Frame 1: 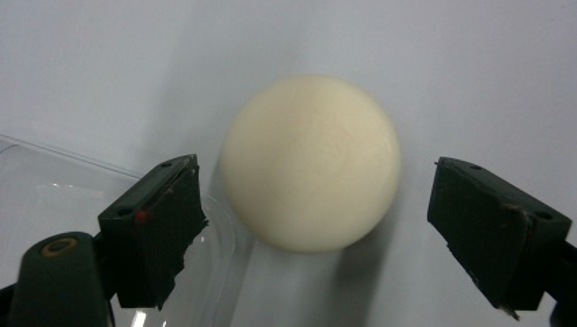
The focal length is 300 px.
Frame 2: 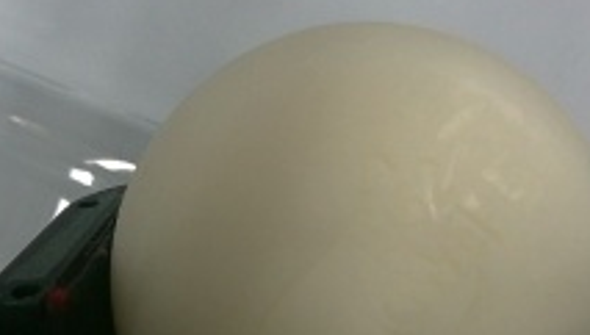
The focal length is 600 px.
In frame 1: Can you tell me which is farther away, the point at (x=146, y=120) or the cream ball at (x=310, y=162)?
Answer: The point at (x=146, y=120).
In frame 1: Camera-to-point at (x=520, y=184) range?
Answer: 13.0 cm.
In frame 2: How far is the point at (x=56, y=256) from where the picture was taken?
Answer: 7.7 cm.
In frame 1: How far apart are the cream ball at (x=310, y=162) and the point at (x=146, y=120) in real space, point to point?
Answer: 9.4 cm.
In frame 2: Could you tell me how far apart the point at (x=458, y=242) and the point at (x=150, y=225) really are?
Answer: 3.7 cm.
